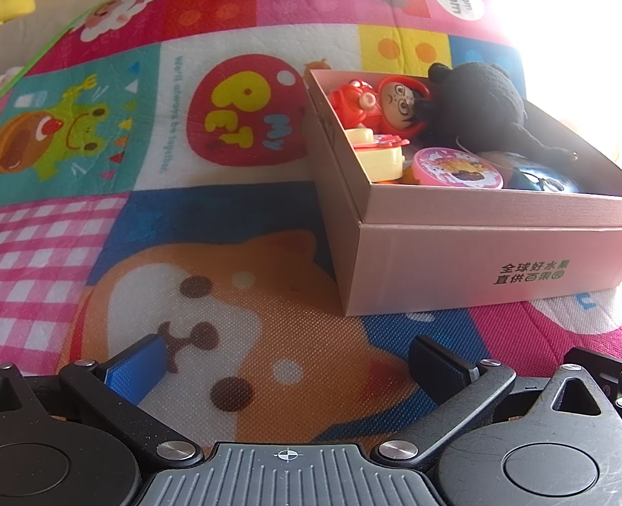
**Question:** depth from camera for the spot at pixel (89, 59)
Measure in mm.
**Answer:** Roughly 318 mm.

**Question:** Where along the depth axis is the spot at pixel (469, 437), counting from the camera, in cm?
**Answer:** Close to 6.4 cm.

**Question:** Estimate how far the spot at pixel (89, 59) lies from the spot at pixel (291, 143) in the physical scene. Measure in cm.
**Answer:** I'd say 25.0 cm.

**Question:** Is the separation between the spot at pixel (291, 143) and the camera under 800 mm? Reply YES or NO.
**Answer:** YES

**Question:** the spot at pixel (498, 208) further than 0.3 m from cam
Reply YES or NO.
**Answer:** NO

